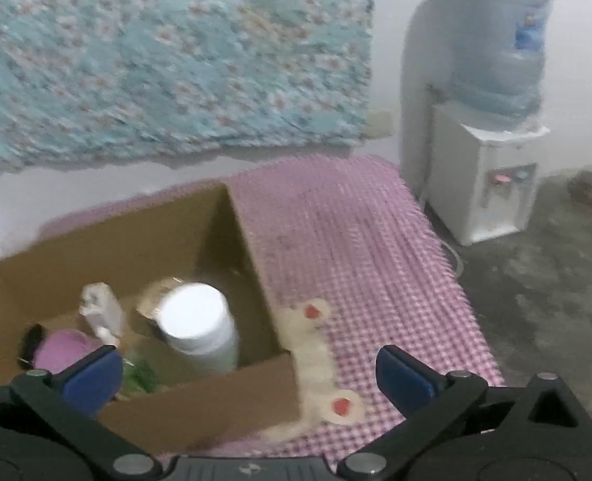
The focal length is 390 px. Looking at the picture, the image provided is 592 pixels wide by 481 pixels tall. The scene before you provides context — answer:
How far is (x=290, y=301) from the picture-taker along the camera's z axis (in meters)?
0.411

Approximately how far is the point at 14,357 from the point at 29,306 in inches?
2.66

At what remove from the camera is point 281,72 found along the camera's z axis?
92.5 centimetres

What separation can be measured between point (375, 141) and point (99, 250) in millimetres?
876

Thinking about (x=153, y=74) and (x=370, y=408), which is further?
(x=153, y=74)

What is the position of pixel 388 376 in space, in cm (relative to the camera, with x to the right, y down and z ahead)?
(3.0, 4.3, 12.0)

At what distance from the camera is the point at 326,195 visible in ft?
1.747

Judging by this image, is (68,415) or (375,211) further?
(375,211)

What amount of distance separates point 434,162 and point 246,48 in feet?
2.028

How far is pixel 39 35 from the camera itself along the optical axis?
71.7cm

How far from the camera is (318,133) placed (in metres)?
1.035

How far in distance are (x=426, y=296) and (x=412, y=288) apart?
0.70 inches

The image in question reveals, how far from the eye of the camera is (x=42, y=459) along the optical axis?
0.046m

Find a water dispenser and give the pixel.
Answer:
(488, 157)

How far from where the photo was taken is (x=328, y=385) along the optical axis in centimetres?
33.5

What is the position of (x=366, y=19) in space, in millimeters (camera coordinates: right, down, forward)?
(183, -534, 864)

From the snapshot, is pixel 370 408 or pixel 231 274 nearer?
pixel 370 408

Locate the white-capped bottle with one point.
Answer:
(203, 323)

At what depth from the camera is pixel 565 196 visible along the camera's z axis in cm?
123.6
